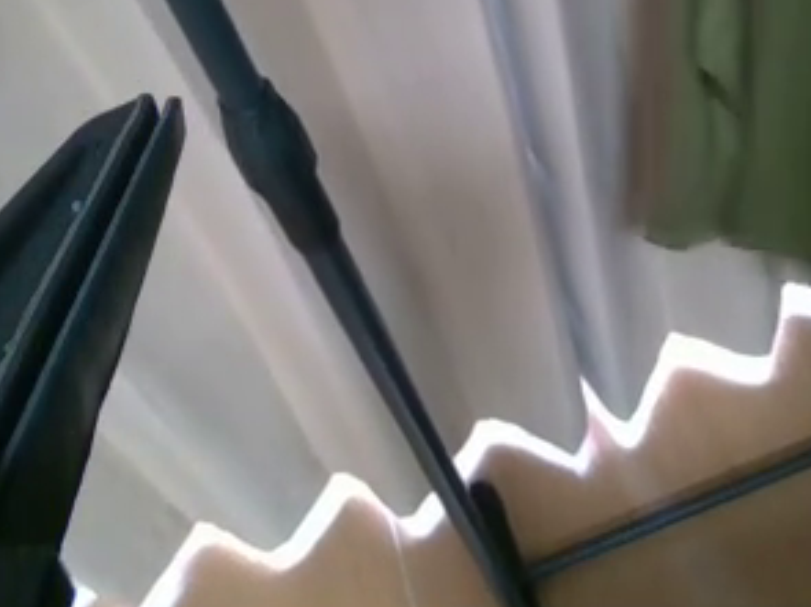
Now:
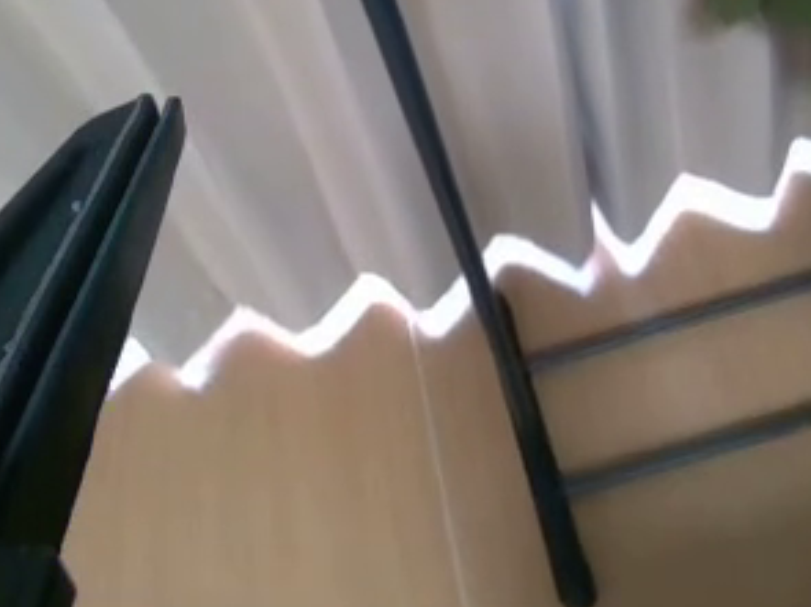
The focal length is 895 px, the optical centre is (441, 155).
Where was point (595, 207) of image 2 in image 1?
[585, 384]
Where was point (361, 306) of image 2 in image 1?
[335, 507]
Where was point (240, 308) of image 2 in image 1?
[200, 525]
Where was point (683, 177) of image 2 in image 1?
[673, 336]
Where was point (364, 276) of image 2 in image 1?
[336, 476]
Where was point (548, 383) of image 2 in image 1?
[551, 592]
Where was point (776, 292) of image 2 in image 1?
[784, 461]
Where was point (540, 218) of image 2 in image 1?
[526, 401]
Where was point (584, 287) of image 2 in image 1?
[581, 467]
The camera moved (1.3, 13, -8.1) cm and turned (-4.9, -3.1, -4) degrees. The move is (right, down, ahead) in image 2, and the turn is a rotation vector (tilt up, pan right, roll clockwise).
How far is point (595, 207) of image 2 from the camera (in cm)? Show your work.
In image 1: (585, 384)
Lens distortion: small
Corrected for the turn = (585, 384) rotated by (4.9, 3.1, 4) degrees = (618, 317)
Shift in y = 317 - 207 = 110 px
Pixels from centre = 317 - 155 = 162 px
Depth = (focal length * move down - pixels from centre * move ahead) / shift = (895 * 13 - 162 * (-8.1)) / 110 = (11635 - (-1312.2)) / 110 = 12947.2 / 110 = 117.7 cm
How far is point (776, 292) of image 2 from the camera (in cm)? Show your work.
In image 1: (784, 461)
Lens distortion: small
Corrected for the turn = (784, 461) rotated by (4.9, 3.1, 4) degrees = (811, 408)
Shift in y = 408 - 292 = 116 px
Pixels from centre = 408 - 155 = 253 px
Depth = (focal length * move down - pixels from centre * move ahead) / shift = (895 * 13 - 253 * (-8.1)) / 116 = (11635 - (-2049.3)) / 116 = 13684.3 / 116 = 118.0 cm
